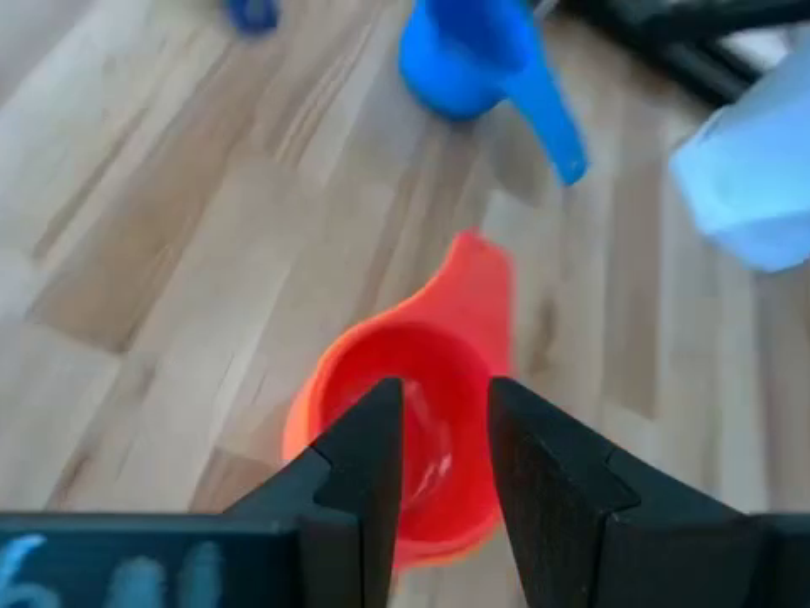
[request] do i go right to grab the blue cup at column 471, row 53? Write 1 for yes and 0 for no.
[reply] 1
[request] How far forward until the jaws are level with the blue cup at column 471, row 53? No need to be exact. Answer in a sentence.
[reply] Moving straight along its axis, the tool tip reaches the level of the blue cup at column 471, row 53 after 238 mm.
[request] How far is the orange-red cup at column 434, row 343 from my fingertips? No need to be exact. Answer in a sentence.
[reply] The distance from the fingertips to the orange-red cup at column 434, row 343 is 103 mm.
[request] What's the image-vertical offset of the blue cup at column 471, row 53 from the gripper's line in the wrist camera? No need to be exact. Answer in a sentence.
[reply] In the eye-in-hand camera, the up/down gap between the gripper's aim and the blue cup at column 471, row 53 is 86 mm up.
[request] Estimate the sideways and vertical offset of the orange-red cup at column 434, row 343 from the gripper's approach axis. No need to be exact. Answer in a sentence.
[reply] The in-plane displacement from the gripper axis to the orange-red cup at column 434, row 343 amounts to 2 mm right and 30 mm down.
